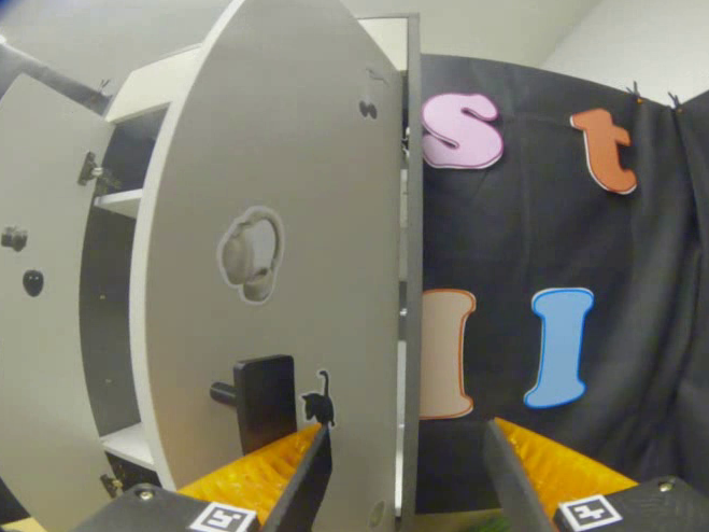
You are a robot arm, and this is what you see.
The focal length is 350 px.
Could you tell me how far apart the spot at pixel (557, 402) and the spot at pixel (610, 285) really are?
The 3D distance between the spot at pixel (557, 402) and the spot at pixel (610, 285) comes to 0.337 m.
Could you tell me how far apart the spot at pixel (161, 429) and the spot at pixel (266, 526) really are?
The 3D distance between the spot at pixel (161, 429) and the spot at pixel (266, 526) comes to 0.064 m.
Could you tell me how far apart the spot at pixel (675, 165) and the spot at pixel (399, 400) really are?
The 3D distance between the spot at pixel (675, 165) and the spot at pixel (399, 400) comes to 1.010 m.
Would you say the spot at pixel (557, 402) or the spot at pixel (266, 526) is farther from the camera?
Between the spot at pixel (557, 402) and the spot at pixel (266, 526), the greater distance from the camera belongs to the spot at pixel (557, 402).
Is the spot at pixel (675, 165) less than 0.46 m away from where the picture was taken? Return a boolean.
false
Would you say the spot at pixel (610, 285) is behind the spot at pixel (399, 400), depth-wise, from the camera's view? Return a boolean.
true
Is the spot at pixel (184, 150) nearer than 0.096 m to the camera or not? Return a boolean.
false
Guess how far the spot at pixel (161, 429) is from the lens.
The distance between the lens and the spot at pixel (161, 429) is 0.104 m.
